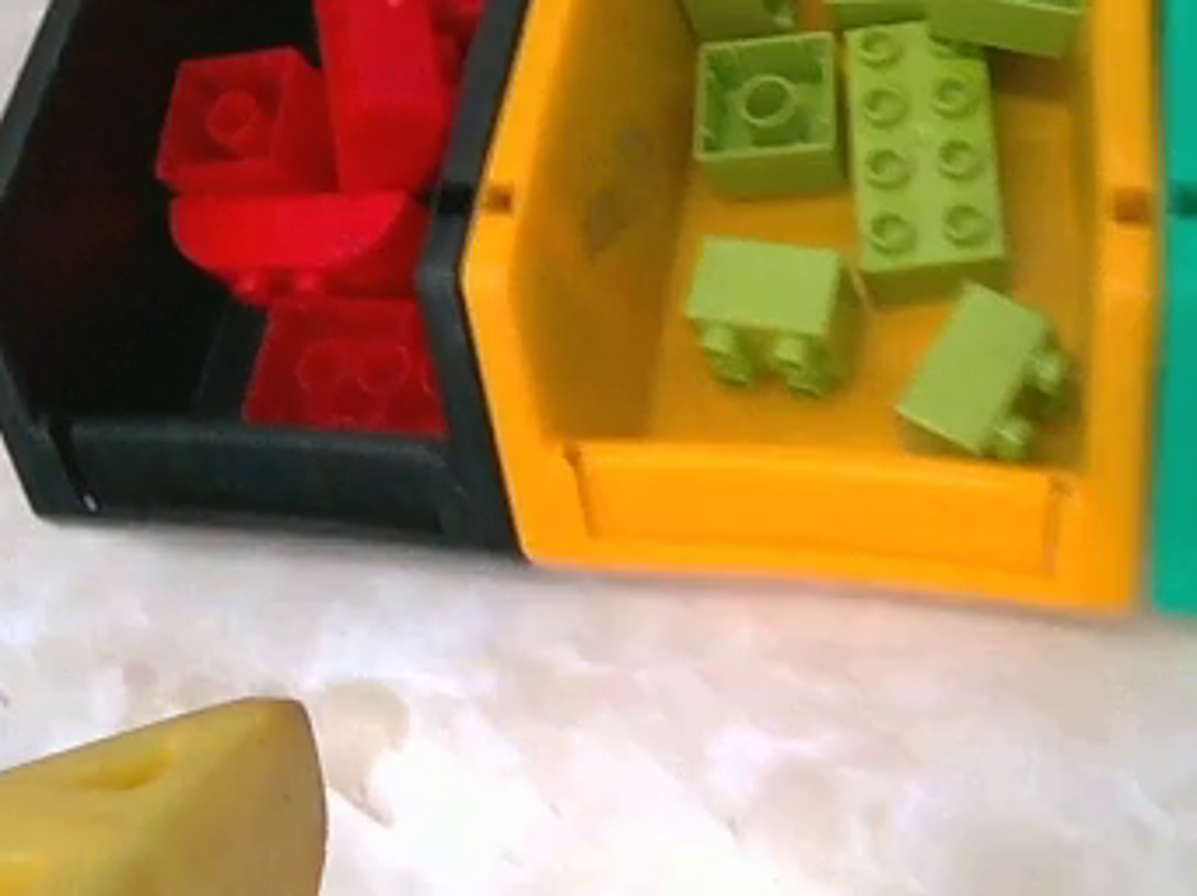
Looking at the lime green lego located at <918, 92> and the yellow bin, what sits nearer the lens is the yellow bin.
The lime green lego located at <918, 92> is approximately 31 millimeters in width.
